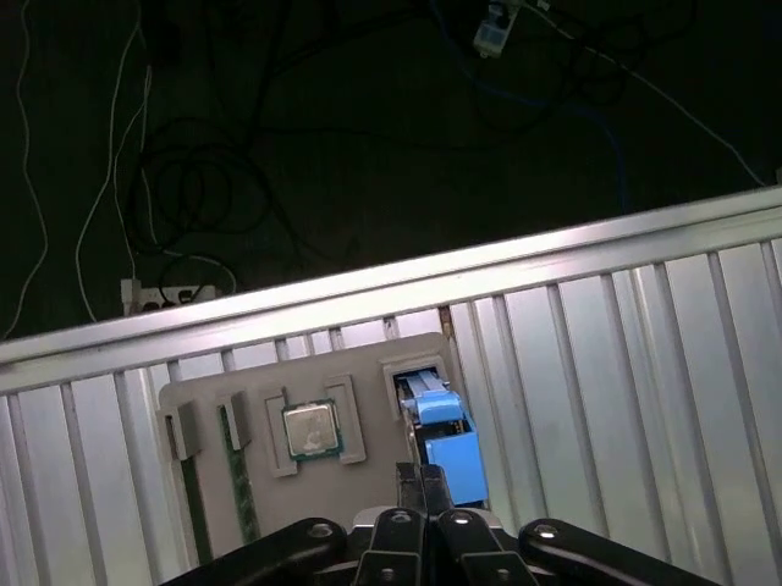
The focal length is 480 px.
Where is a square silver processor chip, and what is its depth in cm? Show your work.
Position in the image: (310, 424)
Edges: (306, 404), (317, 457)
Apparent size = sqrt((317 - 306)**2 + (457 - 404)**2) = 54 px
Actual size ~ 3.6 cm
Distance from the camera = focal length * actual size / apparent size = 480 * 3.6 / 54 = 32.0 cm
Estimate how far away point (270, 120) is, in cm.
119.5
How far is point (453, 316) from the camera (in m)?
0.347
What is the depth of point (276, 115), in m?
1.195
